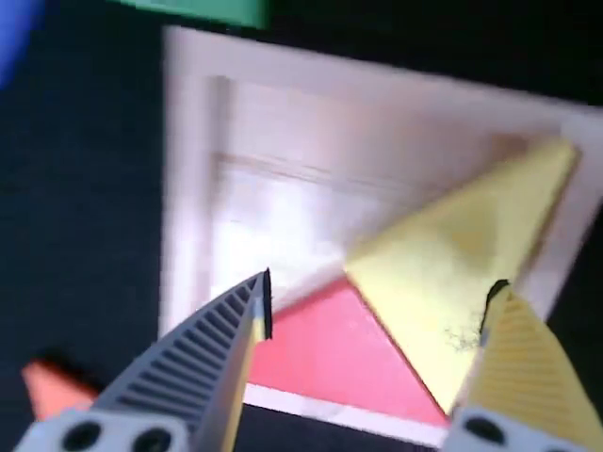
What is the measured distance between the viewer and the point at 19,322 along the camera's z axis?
0.551ft

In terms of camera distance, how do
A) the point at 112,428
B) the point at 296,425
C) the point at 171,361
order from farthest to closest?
the point at 296,425
the point at 171,361
the point at 112,428

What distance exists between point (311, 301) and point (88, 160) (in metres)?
0.088

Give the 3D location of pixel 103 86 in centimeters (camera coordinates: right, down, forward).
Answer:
(-5.7, -4.1, 13.1)

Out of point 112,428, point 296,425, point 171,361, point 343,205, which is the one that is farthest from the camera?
point 296,425

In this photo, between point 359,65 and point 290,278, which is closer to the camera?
point 359,65

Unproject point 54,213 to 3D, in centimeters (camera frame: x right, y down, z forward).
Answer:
(-8.2, -0.2, 14.8)

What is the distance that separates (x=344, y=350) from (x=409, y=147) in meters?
0.075

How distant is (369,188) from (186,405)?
0.266ft

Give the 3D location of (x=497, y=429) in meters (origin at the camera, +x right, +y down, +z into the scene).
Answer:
(0.033, 0.034, 0.070)

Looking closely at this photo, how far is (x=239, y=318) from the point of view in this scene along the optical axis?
106 mm

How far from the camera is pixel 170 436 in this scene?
0.230 feet

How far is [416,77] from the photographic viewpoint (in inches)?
4.49

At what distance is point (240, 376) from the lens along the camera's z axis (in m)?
0.103

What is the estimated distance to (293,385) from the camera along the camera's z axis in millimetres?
162

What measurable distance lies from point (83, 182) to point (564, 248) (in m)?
0.155

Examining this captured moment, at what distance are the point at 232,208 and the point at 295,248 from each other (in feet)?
0.081

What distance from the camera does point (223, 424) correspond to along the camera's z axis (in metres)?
0.087

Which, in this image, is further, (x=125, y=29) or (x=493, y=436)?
(x=125, y=29)

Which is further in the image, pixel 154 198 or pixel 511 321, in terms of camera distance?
pixel 154 198

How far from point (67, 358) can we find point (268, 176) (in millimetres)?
116

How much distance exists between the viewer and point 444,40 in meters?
0.116

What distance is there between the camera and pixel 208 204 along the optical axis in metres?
0.138
